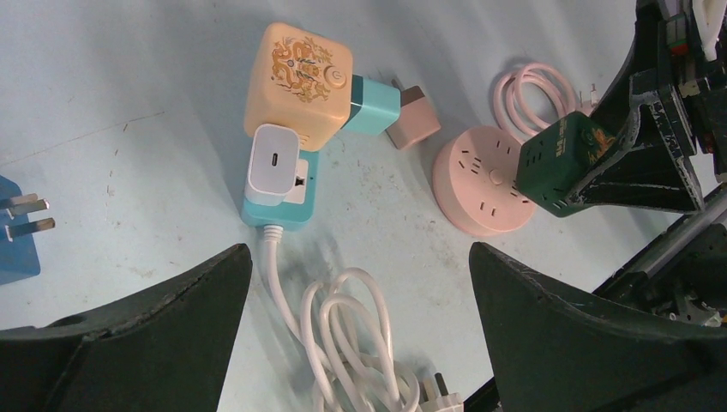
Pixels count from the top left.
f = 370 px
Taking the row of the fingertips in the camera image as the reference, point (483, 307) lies below it.
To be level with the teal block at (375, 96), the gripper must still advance 14.3cm.
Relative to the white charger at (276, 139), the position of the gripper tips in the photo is lower.
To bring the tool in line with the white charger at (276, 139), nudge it left.
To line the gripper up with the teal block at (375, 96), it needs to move 0.9cm right.
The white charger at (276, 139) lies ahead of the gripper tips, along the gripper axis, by 9.0cm.
